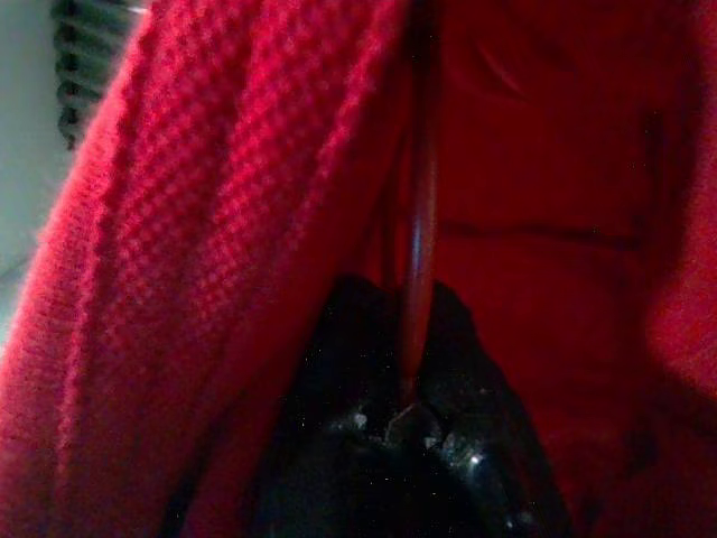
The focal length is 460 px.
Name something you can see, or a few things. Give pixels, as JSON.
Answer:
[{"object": "thin red hanger rod", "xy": [420, 225]}]

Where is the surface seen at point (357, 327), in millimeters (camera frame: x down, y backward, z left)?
(9, -66, 0)

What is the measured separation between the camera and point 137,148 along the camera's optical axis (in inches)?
2.15

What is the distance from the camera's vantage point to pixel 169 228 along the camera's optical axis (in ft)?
0.183

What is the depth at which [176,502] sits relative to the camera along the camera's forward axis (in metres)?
0.063

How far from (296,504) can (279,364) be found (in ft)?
0.059

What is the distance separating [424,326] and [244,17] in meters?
0.044

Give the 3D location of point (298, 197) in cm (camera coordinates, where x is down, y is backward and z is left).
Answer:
(-0.9, -5.6, 0.8)

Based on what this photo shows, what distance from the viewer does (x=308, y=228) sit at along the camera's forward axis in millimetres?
58

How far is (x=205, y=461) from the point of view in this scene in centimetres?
6.3

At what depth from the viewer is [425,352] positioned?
2.49 inches

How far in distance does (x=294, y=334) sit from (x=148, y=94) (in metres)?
0.035

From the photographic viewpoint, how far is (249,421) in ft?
0.205

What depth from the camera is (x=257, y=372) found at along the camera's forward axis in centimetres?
6.2
